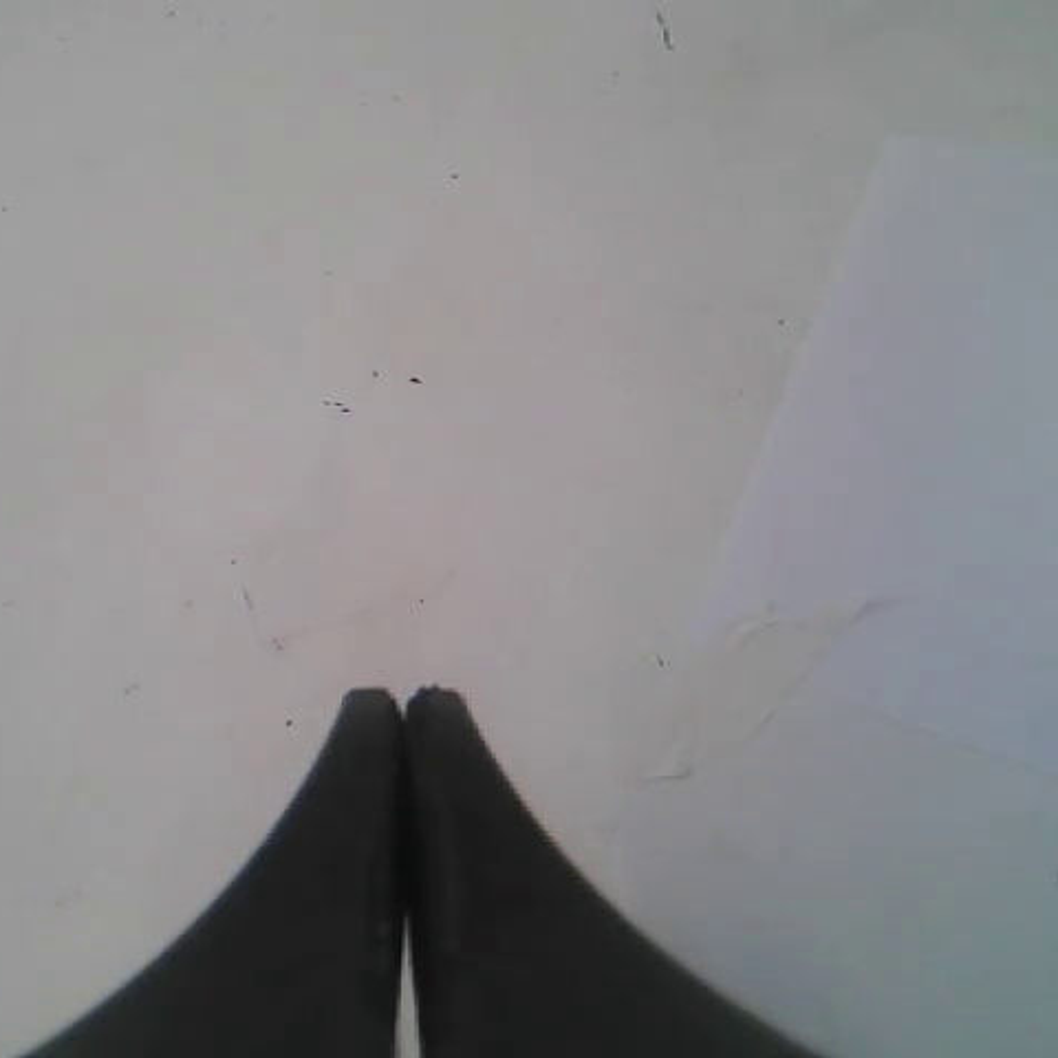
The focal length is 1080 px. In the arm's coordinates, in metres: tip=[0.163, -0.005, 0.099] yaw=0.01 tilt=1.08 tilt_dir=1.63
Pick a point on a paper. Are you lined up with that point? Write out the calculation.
Paper: pixel (922, 483)
Going straight down, the gripper lands at: (440, 1046)
Error right in the image ≈ 0.125 m
Error up in the image ≈ 0.127 m
Image right, in the arm's axes = (cos(yaw), sin(yaw)) = (cos(0.01), sin(0.01)) = (1.000, 0.010)
Image up, in the arm's axes = (-sin(yaw), cos(yaw)) = (-0.010, 1.000)
Move = error right * image right + error up * image up = 0.125 * (1.000, 0.010) + 0.127 * (-0.010, 1.000) = (0.124, 0.128) m
Target = tip + move = (0.163, -0.005) + (0.124, 0.128) = (0.287, 0.123) m
Distance to move = sqrt(0.124^2 + 0.128^2) = 0.178 m
Lined up (within 0.02 m)? 0.178 >= 0.02, so no
